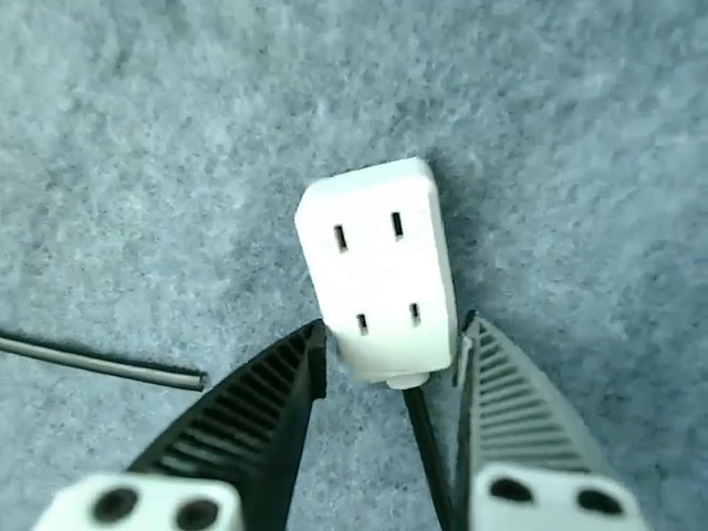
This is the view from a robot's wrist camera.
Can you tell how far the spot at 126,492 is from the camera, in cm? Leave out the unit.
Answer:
7.5
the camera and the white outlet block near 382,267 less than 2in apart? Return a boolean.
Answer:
False
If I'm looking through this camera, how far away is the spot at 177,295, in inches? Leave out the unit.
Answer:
5.4
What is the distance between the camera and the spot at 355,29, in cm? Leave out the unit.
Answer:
11.0
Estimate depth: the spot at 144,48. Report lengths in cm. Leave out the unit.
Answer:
11.6
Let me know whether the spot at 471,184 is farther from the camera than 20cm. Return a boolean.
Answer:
False
